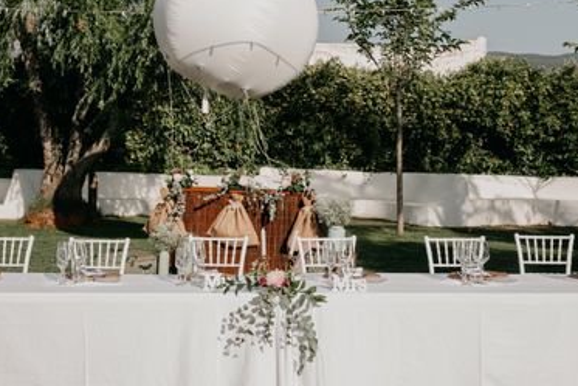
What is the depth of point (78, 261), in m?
7.47
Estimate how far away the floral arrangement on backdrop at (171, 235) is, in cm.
880.5
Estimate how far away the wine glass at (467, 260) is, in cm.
751.6
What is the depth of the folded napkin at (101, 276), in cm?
744.5
